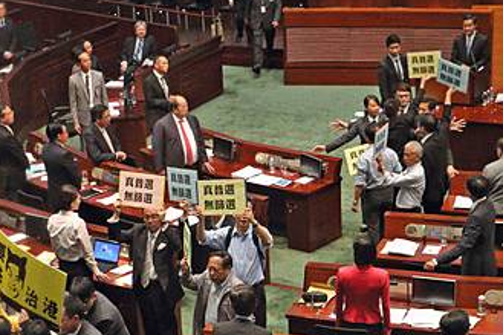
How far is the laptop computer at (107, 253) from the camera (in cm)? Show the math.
Edge pixels: (106, 240), (106, 271)
Actual size: about 26.4 cm
Size in the image = 271 - 240 = 31 px
Focal length: about 1190 px
Distance = focal length * actual size / size in the image = 1190 * 26.4 / 31 = 1013.4 cm
